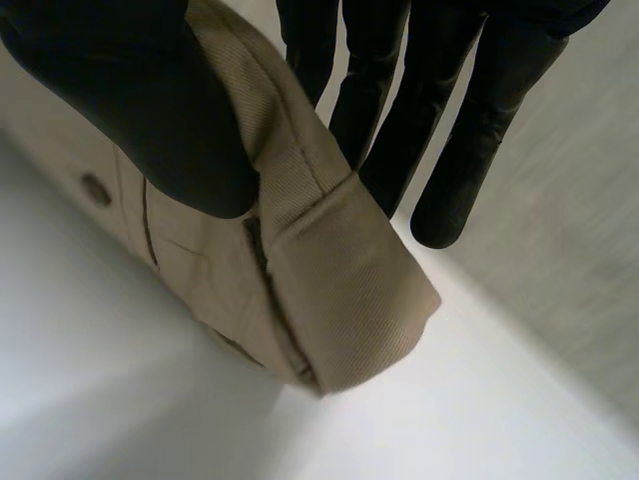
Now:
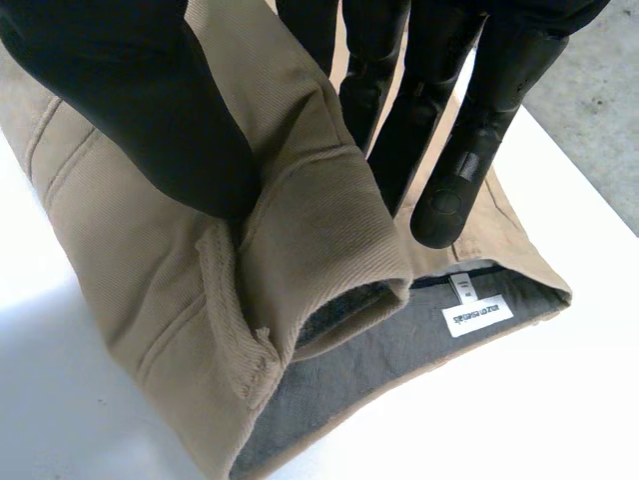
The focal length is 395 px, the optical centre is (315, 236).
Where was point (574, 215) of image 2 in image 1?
[474, 329]
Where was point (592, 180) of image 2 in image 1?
[485, 288]
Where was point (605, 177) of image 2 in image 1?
[495, 284]
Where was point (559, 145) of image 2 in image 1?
[450, 258]
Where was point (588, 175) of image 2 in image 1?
[480, 284]
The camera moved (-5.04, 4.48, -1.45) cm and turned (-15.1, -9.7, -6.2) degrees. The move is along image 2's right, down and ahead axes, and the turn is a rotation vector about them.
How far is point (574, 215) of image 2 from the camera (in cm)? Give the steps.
In image 1: (474, 329)
Lens distortion: small
Corrected for the turn = (474, 329) rotated by (15.1, 9.7, 6.2) degrees = (545, 248)
Parallax in y = 248 - 215 = 33 px
Pixels from centre = 248 - 236 = 12 px
Depth = (focal length × move down - pixels from centre × move ahead) / parallax = (395 × 4.48 - 12 × (-1.45)) / 33 = (1769.6 - (-17.4)) / 33 = 1787 / 33 = 54.2 cm
